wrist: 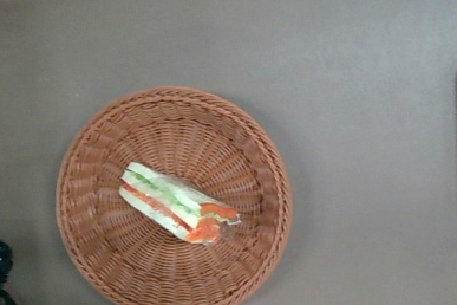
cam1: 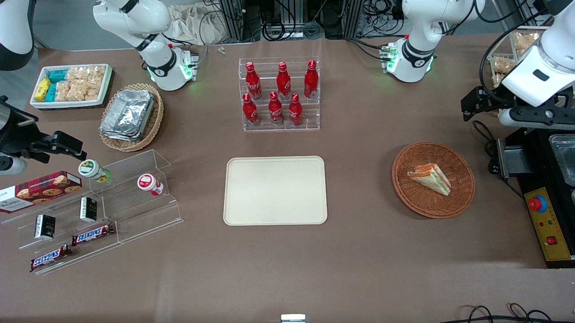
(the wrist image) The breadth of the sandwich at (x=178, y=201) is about 2 inches.
